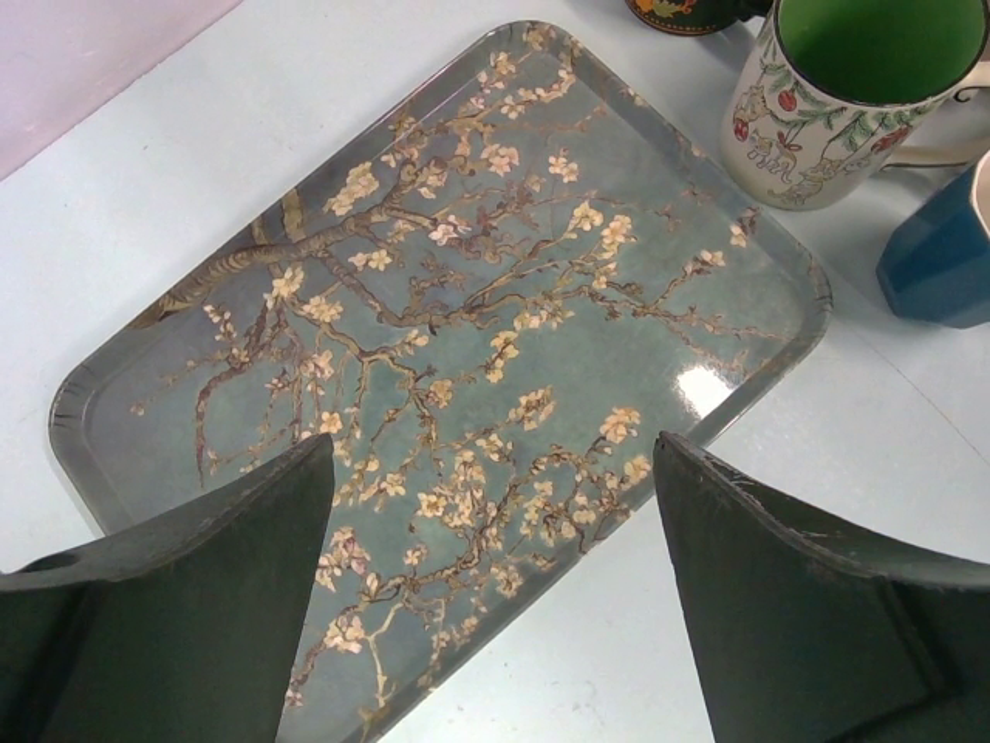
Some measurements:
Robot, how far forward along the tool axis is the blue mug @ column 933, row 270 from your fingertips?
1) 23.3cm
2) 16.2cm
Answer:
2
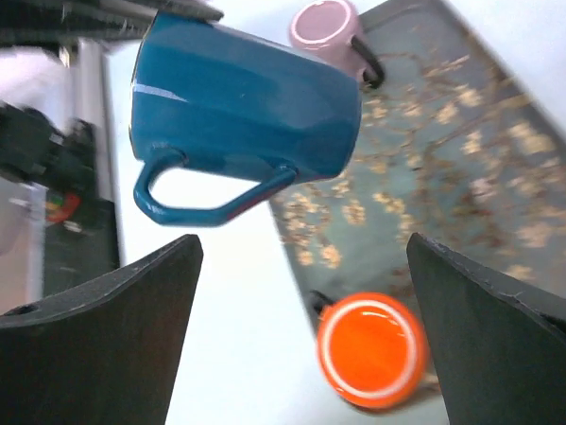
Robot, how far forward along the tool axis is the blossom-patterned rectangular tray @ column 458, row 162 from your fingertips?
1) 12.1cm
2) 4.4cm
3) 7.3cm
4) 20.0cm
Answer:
4
